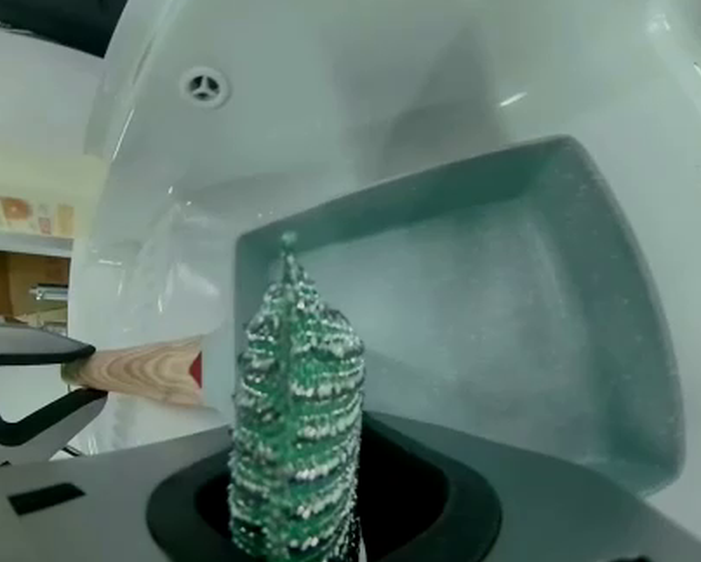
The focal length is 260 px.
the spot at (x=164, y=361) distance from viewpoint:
13 centimetres
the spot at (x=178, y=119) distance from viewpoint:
12 centimetres
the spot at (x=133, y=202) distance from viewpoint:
18 centimetres
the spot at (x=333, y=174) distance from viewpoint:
17 centimetres
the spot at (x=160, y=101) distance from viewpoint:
11 centimetres
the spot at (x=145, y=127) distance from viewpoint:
12 centimetres
